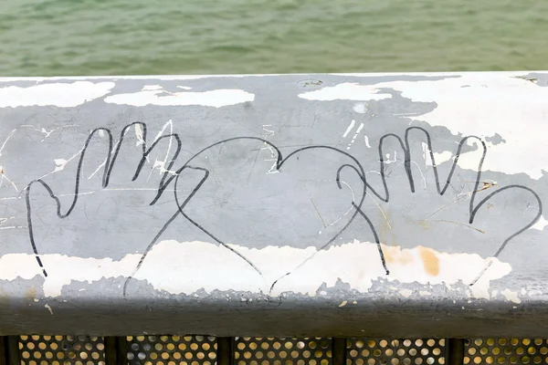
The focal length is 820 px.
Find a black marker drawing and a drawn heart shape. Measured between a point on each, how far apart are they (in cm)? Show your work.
Black marker drawing: at (278, 165), depth ≈ 78.2 cm
Drawn heart shape: at (270, 201), depth ≈ 75.8 cm
Offset across the image ≈ 3.4 cm
Depth offset = 78.2 − 75.8 = 2.4 cm
Total distance = √(offset across the image² + depth offset²) = √(3.4² + 2.4²) = 4.2 cm
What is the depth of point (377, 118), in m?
0.809
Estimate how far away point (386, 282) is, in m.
0.706
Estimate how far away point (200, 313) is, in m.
0.704
